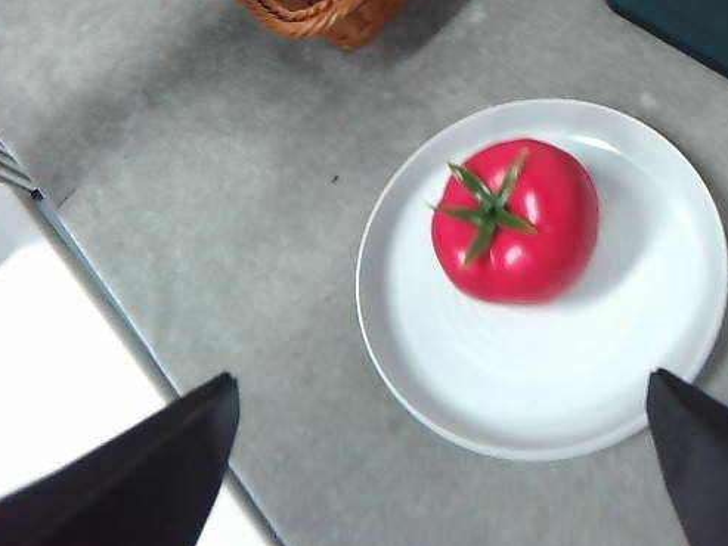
**Question:** If every pixel's x were replaced by width minus x, which side would the tomato @ (x=516, y=220) land on, right or left?
**Answer:** left

**Question:** As a diptych made by cutting this image in two, which panel omits the tomato @ (x=516, y=220), left or right?
**Answer:** left

